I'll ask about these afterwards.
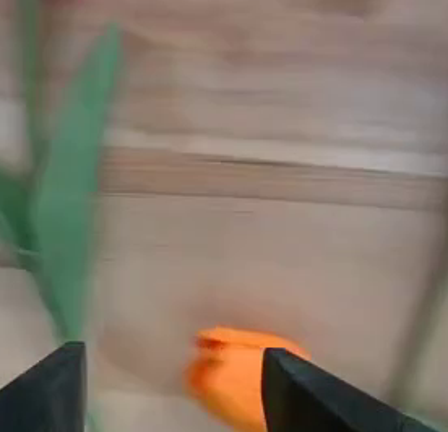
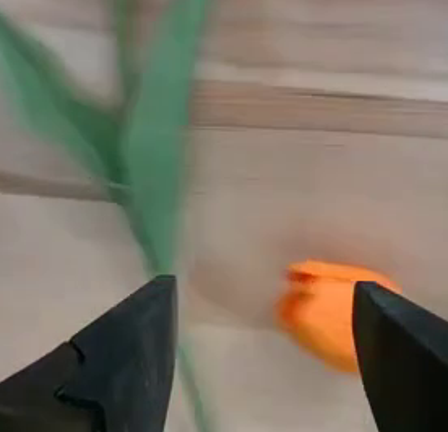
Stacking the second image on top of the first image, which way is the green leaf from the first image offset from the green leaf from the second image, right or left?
left
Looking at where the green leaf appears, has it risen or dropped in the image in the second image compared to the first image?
risen
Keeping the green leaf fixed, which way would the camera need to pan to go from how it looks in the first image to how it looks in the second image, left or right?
left
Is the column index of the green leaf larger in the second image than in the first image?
yes
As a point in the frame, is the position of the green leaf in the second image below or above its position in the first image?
above
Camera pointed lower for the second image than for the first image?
yes
